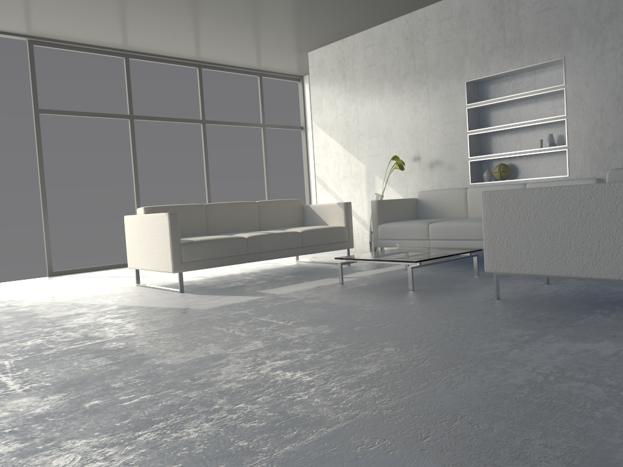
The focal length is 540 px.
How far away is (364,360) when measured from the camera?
6.44ft

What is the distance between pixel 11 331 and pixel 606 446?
2834 mm

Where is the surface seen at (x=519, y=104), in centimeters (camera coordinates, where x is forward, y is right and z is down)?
(500, 192, -119)

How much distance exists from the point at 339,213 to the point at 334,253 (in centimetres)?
136

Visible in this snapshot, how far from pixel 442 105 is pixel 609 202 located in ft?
10.4

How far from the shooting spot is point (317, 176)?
269 inches

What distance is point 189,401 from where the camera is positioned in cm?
165

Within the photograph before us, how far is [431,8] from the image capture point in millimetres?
5369

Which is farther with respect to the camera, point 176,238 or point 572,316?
point 176,238

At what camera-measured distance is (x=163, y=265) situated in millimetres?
3976

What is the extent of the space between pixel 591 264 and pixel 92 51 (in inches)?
219

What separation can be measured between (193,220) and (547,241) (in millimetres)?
2963

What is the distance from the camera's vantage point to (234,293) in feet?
12.3

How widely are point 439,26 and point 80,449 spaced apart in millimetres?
5078

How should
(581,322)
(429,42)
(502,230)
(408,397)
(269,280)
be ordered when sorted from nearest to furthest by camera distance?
(408,397) < (581,322) < (502,230) < (269,280) < (429,42)

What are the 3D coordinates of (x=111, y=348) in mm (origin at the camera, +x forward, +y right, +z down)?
(2378, -881, 508)

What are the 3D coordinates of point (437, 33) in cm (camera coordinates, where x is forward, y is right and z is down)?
(534, 125, -198)

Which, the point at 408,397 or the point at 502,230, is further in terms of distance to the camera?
the point at 502,230

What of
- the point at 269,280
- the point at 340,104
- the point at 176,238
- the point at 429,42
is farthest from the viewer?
the point at 340,104

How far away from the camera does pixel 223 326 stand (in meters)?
2.70

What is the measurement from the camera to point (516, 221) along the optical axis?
275cm

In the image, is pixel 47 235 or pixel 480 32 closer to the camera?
pixel 480 32

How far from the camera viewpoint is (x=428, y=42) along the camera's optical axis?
5428 mm
